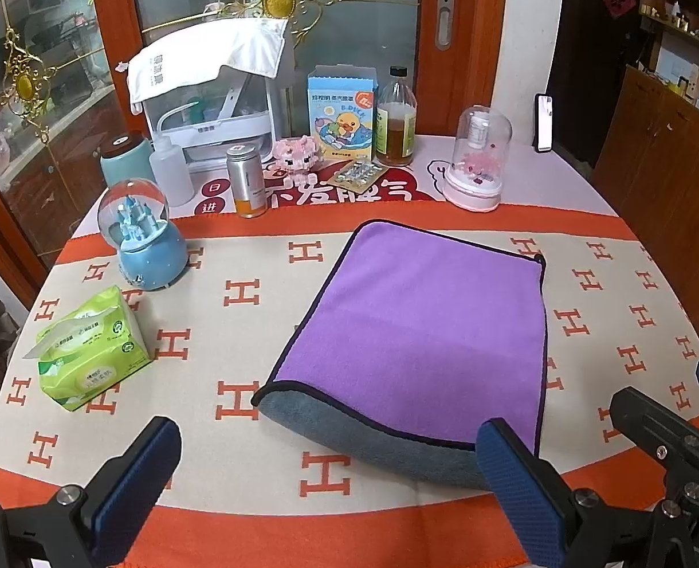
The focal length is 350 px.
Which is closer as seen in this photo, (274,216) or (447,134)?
(274,216)

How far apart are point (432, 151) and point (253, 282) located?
20.21 inches

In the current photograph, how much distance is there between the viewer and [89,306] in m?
0.341

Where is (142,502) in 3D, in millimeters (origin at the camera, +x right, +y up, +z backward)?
(-56, -58, -70)

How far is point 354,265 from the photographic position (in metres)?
0.470

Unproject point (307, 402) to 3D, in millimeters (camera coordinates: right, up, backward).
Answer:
(-39, -111, -318)

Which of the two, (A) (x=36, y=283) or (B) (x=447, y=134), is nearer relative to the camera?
(B) (x=447, y=134)

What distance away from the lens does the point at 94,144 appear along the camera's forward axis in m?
0.754

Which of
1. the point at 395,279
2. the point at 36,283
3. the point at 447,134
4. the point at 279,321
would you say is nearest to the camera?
the point at 279,321

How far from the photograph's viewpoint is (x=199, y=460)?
293mm

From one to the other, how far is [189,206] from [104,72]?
52.2cm

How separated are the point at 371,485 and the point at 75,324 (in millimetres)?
363

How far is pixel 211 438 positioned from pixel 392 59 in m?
0.823

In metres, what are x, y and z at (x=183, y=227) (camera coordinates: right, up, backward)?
(-0.274, 0.099, -0.539)

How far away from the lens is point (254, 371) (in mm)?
366

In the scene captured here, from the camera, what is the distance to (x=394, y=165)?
26.53 inches

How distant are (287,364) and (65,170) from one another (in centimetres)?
99.2

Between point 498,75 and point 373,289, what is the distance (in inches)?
26.49

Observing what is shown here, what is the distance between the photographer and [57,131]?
67.0 centimetres

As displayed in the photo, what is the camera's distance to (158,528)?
238 mm

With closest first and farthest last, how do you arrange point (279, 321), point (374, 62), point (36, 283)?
point (279, 321) → point (374, 62) → point (36, 283)

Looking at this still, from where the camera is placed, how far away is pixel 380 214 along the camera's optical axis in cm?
56.1
